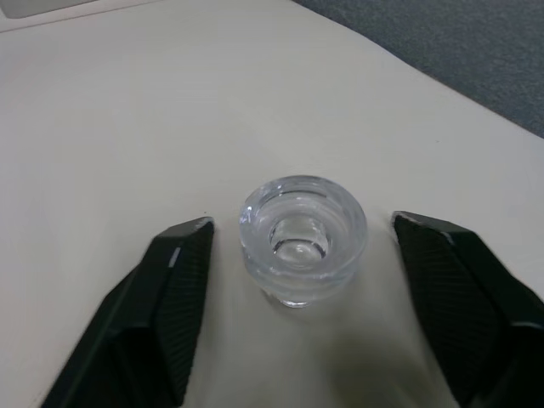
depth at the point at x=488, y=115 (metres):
0.148
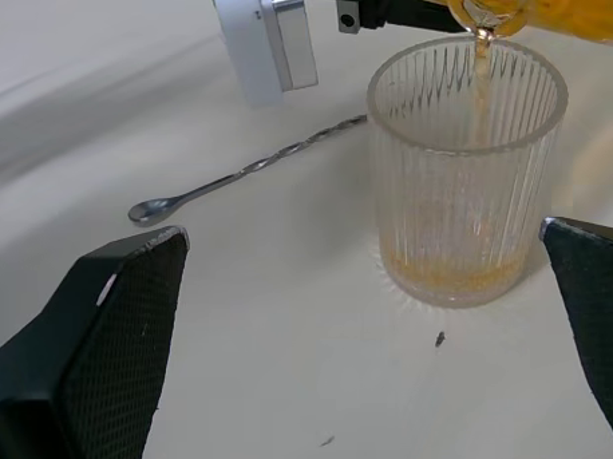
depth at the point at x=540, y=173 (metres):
0.180
